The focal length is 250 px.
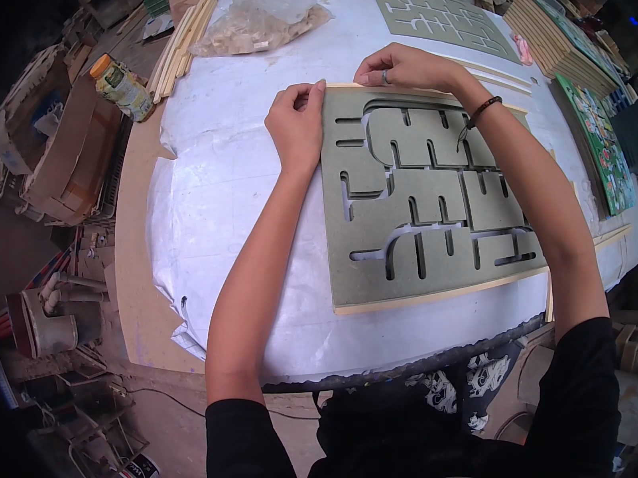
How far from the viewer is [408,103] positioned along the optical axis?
1.039 feet

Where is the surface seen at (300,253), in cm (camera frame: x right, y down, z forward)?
(-2.3, 1.8, 31.3)

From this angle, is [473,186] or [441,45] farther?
[441,45]

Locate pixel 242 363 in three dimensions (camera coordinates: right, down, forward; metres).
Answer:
(-0.085, 0.133, 0.231)

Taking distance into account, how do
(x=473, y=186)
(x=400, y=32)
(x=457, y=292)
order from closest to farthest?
(x=457, y=292) → (x=473, y=186) → (x=400, y=32)

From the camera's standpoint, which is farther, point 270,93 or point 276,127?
point 270,93

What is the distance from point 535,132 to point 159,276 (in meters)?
0.744

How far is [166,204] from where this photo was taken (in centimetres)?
31.4

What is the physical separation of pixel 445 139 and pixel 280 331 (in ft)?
1.166

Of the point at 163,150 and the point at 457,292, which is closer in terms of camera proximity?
the point at 457,292

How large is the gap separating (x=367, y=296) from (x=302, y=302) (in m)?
0.084

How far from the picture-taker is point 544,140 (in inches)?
12.92

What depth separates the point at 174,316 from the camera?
0.294 metres

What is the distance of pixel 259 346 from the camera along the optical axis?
256 mm

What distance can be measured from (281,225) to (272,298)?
0.083 m

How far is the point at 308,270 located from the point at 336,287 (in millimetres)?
51

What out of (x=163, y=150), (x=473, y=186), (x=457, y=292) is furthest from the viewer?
(x=163, y=150)

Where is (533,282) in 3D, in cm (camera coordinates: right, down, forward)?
(36.4, 7.8, 29.7)

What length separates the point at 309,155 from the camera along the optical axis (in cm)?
27.2

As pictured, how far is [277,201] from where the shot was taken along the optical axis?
267mm

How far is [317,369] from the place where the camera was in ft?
0.943

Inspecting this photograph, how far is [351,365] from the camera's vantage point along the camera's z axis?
11.38 inches

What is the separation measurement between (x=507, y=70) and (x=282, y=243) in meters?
0.630
